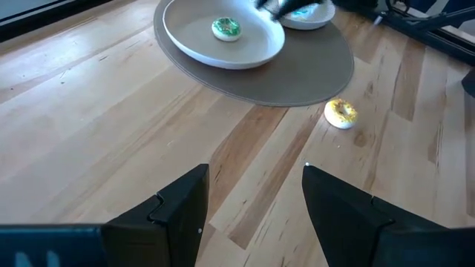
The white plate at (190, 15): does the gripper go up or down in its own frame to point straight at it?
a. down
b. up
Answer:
b.
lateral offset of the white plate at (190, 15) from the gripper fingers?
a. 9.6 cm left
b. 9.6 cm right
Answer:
a.
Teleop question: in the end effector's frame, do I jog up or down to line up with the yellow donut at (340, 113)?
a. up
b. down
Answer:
b.
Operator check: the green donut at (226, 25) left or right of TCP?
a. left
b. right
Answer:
a.
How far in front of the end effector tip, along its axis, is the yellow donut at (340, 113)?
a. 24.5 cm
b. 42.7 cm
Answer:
a.
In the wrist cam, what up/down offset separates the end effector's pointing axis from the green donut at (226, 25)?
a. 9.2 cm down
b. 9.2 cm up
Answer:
b.
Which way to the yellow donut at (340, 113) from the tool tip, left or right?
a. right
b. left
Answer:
a.
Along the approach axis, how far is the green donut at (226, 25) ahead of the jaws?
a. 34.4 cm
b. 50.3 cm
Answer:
a.
